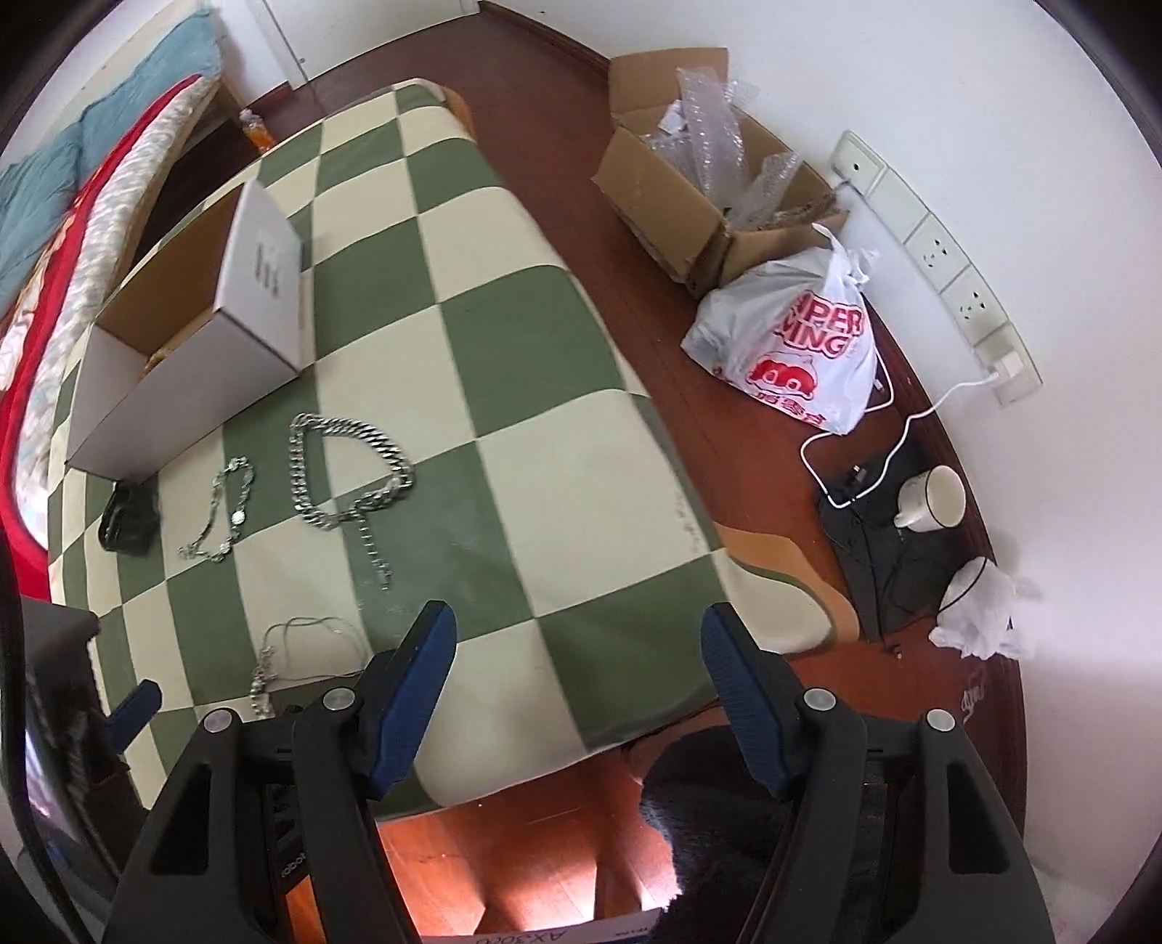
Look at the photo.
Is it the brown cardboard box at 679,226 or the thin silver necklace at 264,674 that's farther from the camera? the brown cardboard box
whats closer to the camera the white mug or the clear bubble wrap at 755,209 the white mug
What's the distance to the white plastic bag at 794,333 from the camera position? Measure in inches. 18.4 inches
